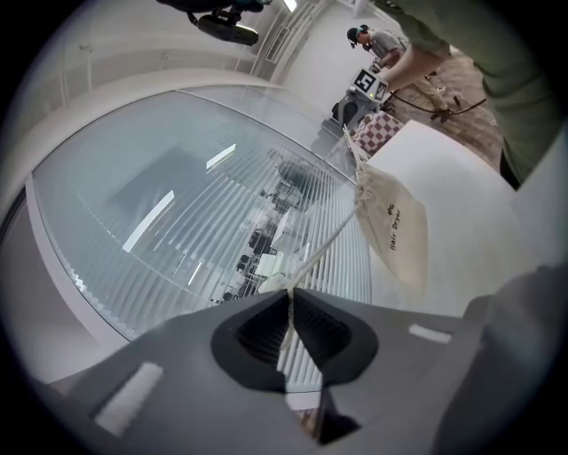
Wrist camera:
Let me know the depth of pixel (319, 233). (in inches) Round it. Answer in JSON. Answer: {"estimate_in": 20}
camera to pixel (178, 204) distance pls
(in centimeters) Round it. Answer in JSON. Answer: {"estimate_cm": 31}
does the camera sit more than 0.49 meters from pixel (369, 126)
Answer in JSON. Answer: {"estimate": true}
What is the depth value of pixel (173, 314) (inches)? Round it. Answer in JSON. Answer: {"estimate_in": 8}
